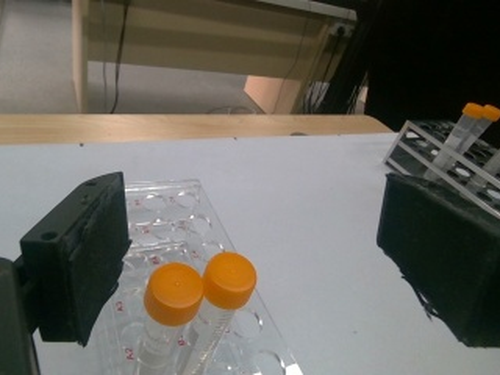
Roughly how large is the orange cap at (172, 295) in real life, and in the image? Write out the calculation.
Real size ~ 2.3 cm
Edges: (163, 324), (184, 264)
Size in pixels = sqrt((184 - 163)**2 + (324 - 264)**2) = 64 px
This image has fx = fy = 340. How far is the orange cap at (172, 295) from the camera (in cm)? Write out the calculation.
Depth = focal length * real size / size in pixels = 340 * 2.3 / 64 = 12.2 cm
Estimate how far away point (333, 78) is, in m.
1.533
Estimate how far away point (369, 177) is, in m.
0.473
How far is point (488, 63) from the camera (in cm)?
101.8
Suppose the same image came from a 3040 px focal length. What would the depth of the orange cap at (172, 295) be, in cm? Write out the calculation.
Depth = focal length * real size / size in pixels = 3040 * 2.3 / 64 = 109.2 cm
